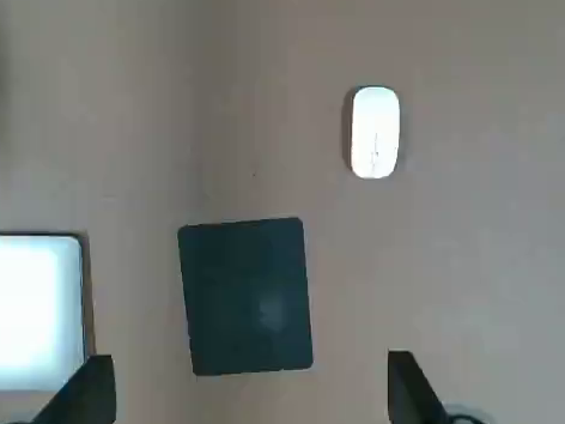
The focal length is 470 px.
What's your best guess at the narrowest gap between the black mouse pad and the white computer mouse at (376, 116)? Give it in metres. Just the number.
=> 0.094
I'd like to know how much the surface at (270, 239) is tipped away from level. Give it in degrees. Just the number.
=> 0
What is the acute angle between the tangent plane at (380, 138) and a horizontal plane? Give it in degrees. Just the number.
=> 1
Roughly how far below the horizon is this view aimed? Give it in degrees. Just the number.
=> 81
